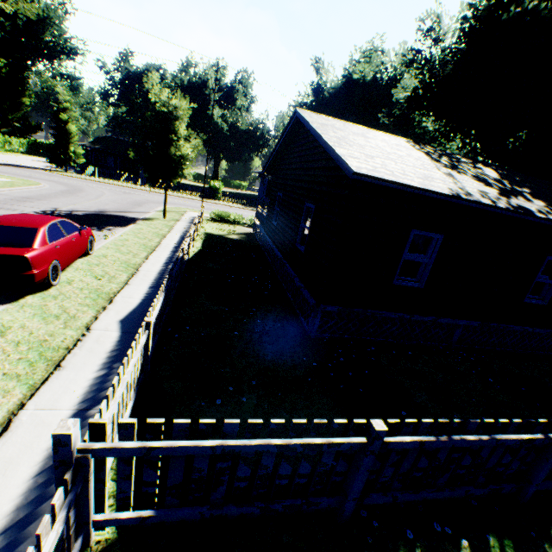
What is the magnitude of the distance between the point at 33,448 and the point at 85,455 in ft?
6.26

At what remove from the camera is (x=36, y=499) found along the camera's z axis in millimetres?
3121

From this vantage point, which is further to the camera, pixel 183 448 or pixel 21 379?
pixel 21 379

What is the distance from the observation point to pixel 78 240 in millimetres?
9016

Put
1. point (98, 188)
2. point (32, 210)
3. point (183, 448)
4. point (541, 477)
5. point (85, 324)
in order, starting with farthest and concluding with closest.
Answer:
point (98, 188) → point (32, 210) → point (85, 324) → point (541, 477) → point (183, 448)

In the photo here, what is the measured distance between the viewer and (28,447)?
3.62 m

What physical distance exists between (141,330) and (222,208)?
29292 mm

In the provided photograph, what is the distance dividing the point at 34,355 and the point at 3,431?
1696mm

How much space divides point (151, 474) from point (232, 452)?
2.81 feet

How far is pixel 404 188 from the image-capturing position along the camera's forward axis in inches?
223

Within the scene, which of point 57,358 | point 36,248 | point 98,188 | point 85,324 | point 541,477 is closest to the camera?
point 541,477

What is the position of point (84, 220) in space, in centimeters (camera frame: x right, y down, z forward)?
(-1046, -303, 1505)

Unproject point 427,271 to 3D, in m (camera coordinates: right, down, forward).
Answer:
(4.38, -0.14, 7.98)

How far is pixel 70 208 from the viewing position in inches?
670

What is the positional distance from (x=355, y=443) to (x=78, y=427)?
285cm

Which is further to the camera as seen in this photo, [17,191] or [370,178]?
[17,191]

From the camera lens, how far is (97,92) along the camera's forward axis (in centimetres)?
6344

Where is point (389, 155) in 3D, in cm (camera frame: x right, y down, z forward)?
(312, -331, 758)

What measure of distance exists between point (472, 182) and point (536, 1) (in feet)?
72.5

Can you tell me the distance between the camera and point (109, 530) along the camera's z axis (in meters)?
3.07

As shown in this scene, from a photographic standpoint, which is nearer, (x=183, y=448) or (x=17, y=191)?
(x=183, y=448)

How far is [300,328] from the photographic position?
27.7 ft

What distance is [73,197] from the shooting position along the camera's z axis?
20.6 metres
